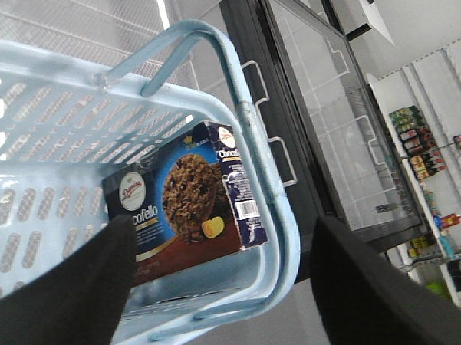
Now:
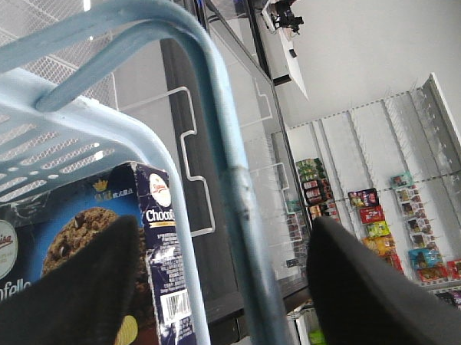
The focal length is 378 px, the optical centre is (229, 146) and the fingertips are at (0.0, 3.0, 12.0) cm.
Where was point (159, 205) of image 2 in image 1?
[227, 146]
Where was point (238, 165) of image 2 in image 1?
[243, 100]
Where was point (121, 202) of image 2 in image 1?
[202, 148]
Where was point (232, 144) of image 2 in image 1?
[239, 90]
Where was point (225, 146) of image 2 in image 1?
[236, 93]
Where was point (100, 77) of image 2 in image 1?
[176, 67]
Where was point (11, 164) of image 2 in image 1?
[132, 135]
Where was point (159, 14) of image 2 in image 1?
[196, 28]
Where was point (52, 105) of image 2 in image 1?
[150, 91]
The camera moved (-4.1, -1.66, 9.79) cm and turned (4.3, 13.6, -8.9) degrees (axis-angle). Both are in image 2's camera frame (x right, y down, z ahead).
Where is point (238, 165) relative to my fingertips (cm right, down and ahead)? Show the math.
Match in image 1: (243, 100)
Lens distortion: small
Corrected for the turn = (243, 100) rotated by (-4.3, -13.6, 8.9) degrees = (158, 124)
Shift in x = 158 − 238 = -80 px
Pixels from centre = 158 − 229 = -71 px
Depth = (focal length × move right − pixels from centre × move ahead) ÷ shift = (378 × (-4.1) − (-71) × 9.79) ÷ (-80) = (-1549.8 − (-695.09)) ÷ (-80) = -854.71 ÷ (-80) = 10.7 cm
Right of the camera = (x − centre x) × depth ÷ focal length = (238 − 229) × 10.7 ÷ 378 = 0.3 cm
Down from the camera = (y − centre y) × depth ÷ focal length = (165 − 146) × 10.7 ÷ 378 = 0.5 cm
Offset = (right, down, depth) − fingertips = (0.3, 0.5, 10.7) − (0.0, 3.0, 12.0) = (0.3, -2.5, -1.3) cm
Would closing now pinch that exact spot? no
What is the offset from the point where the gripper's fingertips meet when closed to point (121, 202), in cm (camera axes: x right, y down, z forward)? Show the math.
Match in image 1: (202, 148)
Lens distortion: small
Corrected for the turn = (202, 148) rotated by (-4.3, -13.6, 8.9) degrees = (106, 166)
Shift in y = 166 − 202 = -36 px
Pixels from centre = 166 − 146 = 20 px
Depth = (focal length × move down − pixels from centre × move ahead) ÷ shift = (378 × (-1.66) − 20 × 9.79) ÷ (-36) = (-627.48 − 195.8) ÷ (-36) = -823.28 ÷ (-36) = 22.9 cm
Right of the camera = (x − centre x) × depth ÷ focal length = (121 − 229) × 22.9 ÷ 378 = -6.5 cm
Down from the camera = (y − centre y) × depth ÷ focal length = (202 − 146) × 22.9 ÷ 378 = 3.4 cm
Offset = (right, down, depth) − fingertips = (-6.5, 3.4, 22.9) − (0.0, 3.0, 12.0) = (-6.5, 0.4, 10.9) cm
Would closing now pinch that exact spot? no
